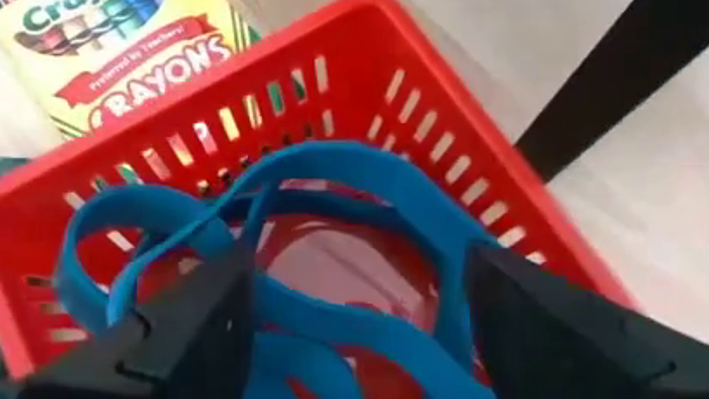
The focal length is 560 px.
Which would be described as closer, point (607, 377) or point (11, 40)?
point (607, 377)

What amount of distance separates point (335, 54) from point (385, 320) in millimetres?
72

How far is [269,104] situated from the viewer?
14.9cm

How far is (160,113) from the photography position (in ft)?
0.421

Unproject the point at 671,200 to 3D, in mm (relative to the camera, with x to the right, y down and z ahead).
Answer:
(107, 0, 198)

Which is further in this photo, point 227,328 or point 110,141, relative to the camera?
point 110,141

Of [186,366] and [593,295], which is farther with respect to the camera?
[593,295]

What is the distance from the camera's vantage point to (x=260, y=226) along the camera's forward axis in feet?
0.551

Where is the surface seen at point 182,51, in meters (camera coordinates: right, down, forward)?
(-0.057, -0.049, 0.182)

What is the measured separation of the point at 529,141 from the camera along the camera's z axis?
175mm

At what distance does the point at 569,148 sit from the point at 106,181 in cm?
12.6

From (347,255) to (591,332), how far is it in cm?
11.1

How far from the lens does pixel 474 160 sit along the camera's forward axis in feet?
0.452

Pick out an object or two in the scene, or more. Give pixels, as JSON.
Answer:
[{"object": "red mesh tray", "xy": [335, 51]}]

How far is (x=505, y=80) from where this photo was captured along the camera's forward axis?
202 mm

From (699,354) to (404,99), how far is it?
0.099m

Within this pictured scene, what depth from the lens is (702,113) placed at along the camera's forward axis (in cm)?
20.8

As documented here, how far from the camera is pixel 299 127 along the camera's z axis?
0.166m
